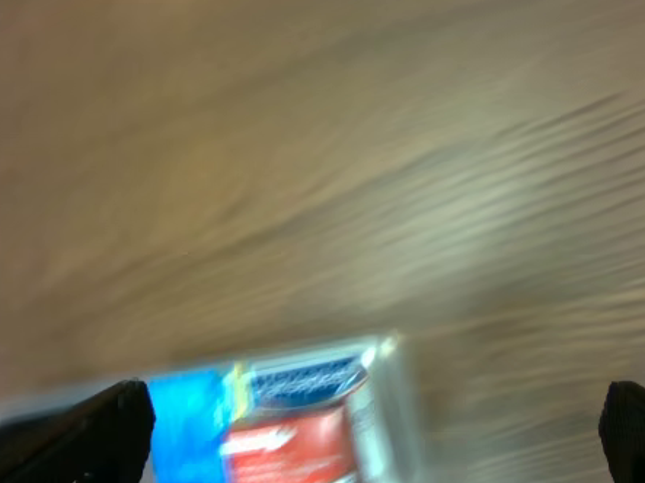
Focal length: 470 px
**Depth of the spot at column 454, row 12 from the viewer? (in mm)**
323 millimeters

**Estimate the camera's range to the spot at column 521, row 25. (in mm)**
308 millimeters

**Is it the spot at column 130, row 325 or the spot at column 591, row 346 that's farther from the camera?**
the spot at column 130, row 325

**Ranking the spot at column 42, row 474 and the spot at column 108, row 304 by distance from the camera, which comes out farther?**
the spot at column 108, row 304

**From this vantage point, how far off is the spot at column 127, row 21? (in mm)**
407 millimeters

